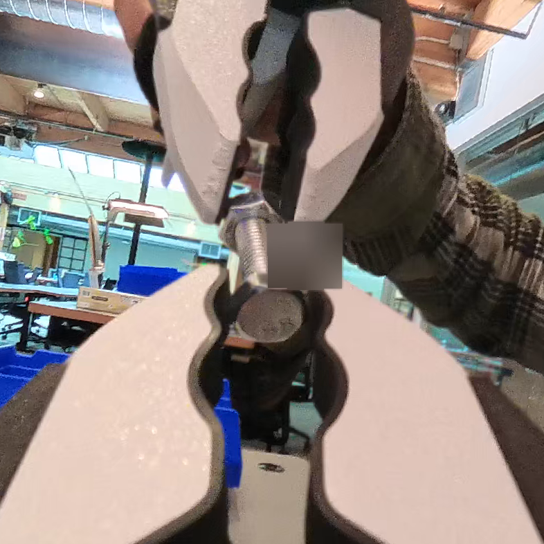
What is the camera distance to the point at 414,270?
396 mm

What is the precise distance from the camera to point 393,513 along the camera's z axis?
0.068 meters

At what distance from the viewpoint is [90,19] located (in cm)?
388.6

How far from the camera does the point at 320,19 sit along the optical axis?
18.6 cm

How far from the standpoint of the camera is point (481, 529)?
6.7cm

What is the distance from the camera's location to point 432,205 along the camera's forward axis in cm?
36.2

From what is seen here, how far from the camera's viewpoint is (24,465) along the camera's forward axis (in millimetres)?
74
